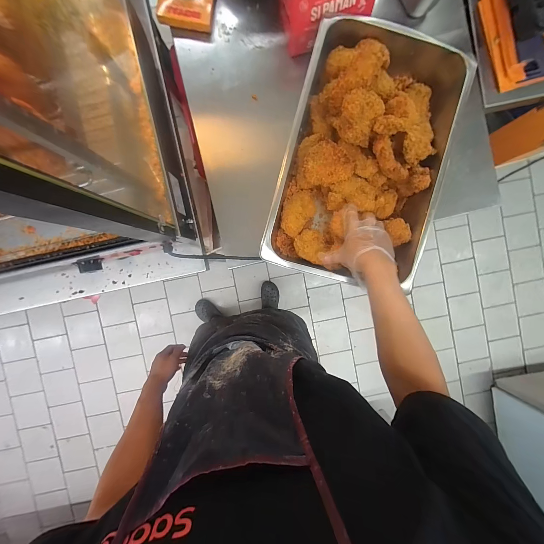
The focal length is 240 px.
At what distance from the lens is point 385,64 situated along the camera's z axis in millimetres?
499

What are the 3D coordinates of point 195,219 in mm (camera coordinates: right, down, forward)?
(-187, -128, 597)

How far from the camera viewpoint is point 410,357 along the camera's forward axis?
37.3 cm

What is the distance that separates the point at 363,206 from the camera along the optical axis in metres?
0.548

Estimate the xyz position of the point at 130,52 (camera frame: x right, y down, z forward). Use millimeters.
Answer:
(-253, -393, 437)

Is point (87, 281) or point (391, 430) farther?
point (87, 281)

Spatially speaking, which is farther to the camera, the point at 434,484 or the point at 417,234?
the point at 417,234

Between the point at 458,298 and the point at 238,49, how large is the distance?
1.605 m

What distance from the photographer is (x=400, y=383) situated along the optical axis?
1.231 ft

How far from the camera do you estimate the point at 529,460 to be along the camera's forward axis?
1149 millimetres

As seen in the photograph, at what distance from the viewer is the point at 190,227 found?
555 mm

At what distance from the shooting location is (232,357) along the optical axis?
17.92 inches

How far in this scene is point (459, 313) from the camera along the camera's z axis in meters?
1.434

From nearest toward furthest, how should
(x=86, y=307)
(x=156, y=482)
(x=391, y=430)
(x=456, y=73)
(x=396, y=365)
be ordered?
(x=156, y=482)
(x=391, y=430)
(x=396, y=365)
(x=456, y=73)
(x=86, y=307)

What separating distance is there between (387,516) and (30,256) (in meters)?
0.638

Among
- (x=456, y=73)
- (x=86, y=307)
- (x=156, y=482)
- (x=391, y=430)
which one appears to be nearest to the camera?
(x=156, y=482)

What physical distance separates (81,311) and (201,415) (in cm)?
133.8

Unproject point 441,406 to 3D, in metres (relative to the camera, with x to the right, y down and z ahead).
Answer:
(0.205, 0.163, 0.295)

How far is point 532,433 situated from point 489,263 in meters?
0.831

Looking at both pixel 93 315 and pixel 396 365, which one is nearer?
pixel 396 365

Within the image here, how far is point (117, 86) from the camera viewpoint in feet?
1.342

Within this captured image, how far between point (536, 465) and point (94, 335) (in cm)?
228.0

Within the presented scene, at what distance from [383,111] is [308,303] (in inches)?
41.32
